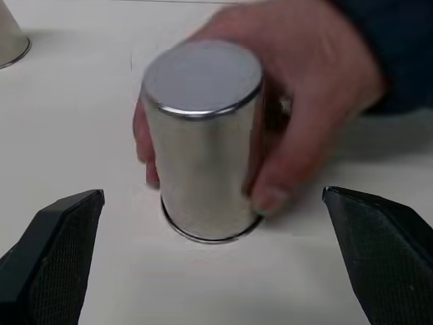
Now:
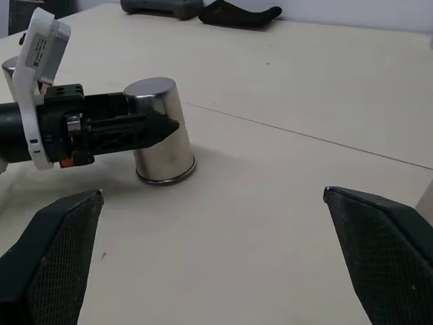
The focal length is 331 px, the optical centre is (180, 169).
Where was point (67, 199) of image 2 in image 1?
on the gripper
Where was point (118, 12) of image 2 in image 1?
out of view
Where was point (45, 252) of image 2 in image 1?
on the gripper
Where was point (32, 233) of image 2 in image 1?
on the gripper
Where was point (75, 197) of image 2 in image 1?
on the gripper
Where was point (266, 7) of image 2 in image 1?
out of view
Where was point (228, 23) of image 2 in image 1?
out of view
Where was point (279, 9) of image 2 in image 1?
out of view
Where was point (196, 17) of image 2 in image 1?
out of view
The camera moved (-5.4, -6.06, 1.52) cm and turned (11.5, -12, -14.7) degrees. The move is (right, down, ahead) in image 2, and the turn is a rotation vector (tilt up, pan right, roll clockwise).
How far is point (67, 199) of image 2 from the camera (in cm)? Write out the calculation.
In image 1: it moves with the camera, so can't triangulate
Depth by eye: about 9.0 cm
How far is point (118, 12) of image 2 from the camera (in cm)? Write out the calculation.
In image 1: out of view, so can't triangulate
Depth by eye: about 81.9 cm
